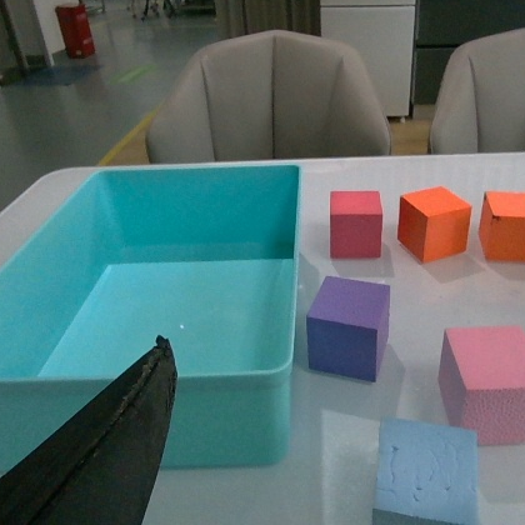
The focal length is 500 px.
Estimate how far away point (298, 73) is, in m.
1.03
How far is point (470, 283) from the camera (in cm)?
54.4
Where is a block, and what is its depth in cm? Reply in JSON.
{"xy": [493, 378], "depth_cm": 34.1}
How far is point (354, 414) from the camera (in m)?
0.40
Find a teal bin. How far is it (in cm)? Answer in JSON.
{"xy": [183, 255], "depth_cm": 60.1}
